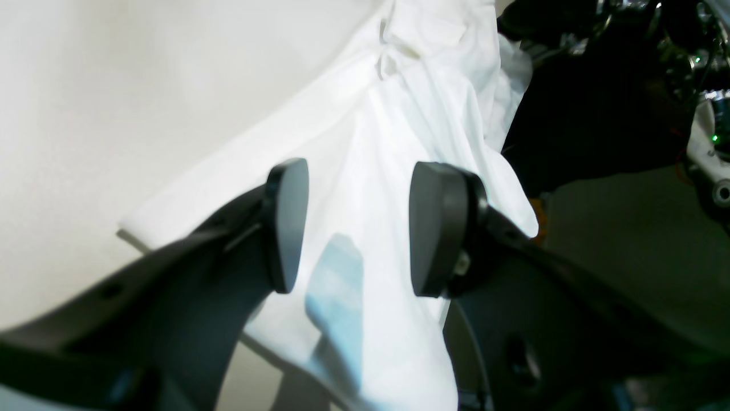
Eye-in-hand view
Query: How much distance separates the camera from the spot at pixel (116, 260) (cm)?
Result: Approximately 12.1 cm.
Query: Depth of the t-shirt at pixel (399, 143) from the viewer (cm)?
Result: Its depth is about 19.9 cm.
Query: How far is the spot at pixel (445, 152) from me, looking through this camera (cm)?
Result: I'd say 20.5 cm.
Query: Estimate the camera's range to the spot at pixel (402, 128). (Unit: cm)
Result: 20.2 cm, roughly.
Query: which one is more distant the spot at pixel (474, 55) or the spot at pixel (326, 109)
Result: That's the spot at pixel (474, 55).
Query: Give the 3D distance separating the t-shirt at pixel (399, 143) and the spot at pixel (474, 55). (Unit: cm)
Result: ~13.2 cm
